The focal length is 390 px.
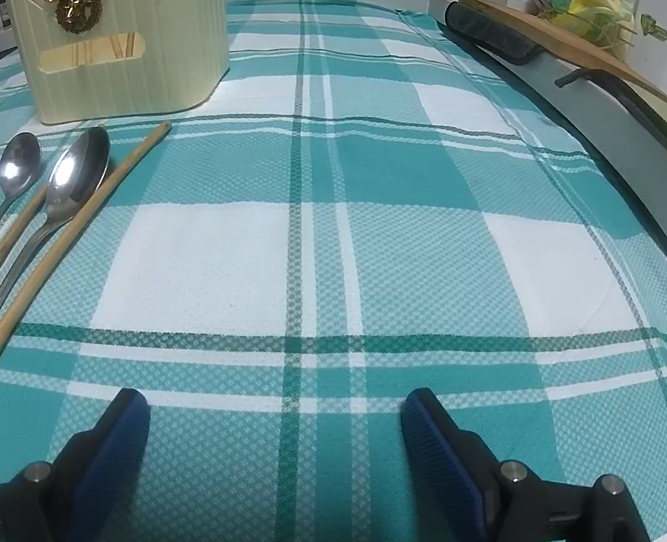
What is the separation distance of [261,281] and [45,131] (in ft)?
0.800

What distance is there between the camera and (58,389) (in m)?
0.103

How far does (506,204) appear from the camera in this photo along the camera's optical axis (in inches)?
7.85

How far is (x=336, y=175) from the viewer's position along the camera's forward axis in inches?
7.82

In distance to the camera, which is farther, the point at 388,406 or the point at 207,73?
the point at 207,73

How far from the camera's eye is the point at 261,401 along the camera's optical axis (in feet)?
0.373

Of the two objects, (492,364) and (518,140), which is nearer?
(492,364)

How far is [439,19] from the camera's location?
0.547 m

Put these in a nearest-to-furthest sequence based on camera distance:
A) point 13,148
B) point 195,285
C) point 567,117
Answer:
point 195,285 < point 13,148 < point 567,117

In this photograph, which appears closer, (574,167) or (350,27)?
(574,167)

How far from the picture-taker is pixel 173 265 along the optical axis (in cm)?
14.7

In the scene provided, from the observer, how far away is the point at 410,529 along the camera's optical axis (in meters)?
0.091

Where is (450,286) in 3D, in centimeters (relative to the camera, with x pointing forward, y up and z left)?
(15.4, -0.6, -4.9)

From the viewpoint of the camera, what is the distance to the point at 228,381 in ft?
0.383

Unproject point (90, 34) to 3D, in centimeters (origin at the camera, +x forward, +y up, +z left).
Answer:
(18.6, 16.7, 15.7)

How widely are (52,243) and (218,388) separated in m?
0.115

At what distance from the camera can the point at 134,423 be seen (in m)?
0.091

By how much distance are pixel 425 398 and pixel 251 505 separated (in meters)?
0.059

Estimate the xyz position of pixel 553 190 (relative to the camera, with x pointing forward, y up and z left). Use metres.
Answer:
(0.220, 0.053, -0.147)

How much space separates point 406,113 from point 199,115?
0.482 feet

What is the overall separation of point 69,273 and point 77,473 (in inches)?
4.22

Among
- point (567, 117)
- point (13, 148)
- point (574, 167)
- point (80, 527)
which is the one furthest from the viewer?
point (567, 117)

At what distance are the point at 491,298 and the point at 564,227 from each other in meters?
0.089
